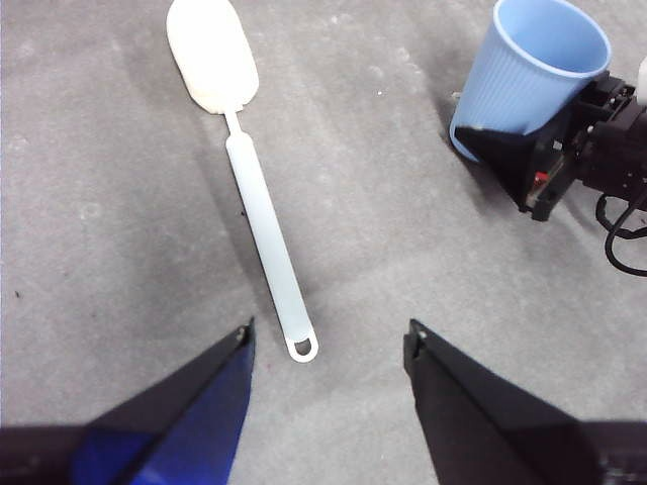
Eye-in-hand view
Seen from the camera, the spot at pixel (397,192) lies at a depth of 364 mm.
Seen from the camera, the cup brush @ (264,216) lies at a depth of 311 mm.
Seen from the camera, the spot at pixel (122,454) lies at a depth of 64 mm.
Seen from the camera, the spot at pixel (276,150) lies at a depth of 359 mm.
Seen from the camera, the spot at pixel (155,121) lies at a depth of 347 mm.
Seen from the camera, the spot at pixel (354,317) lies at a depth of 315 mm.
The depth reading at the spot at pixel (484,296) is 342 mm.
